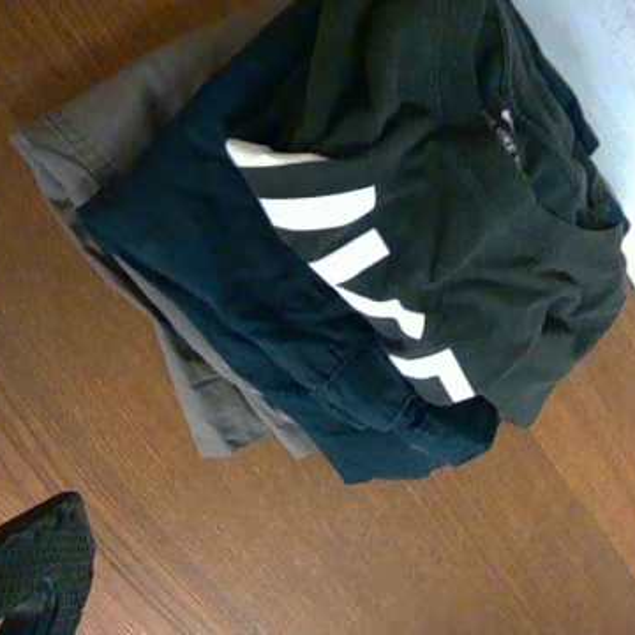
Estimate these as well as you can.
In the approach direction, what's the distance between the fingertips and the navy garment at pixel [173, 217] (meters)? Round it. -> 0.20 m
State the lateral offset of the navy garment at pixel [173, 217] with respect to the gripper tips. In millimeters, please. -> Left 98 mm
